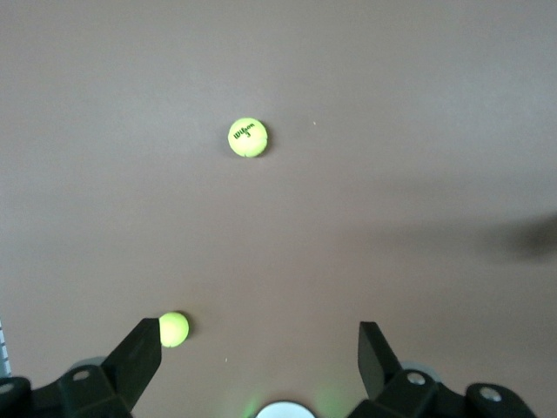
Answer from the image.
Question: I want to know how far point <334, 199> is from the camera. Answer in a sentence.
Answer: That's 0.65 meters.

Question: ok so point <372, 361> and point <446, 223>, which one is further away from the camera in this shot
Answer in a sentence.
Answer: Point <446, 223> is more distant.

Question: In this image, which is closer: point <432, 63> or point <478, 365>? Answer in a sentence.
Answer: Point <432, 63> is closer to the camera.

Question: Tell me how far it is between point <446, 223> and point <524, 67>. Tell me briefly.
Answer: approx 0.30 meters

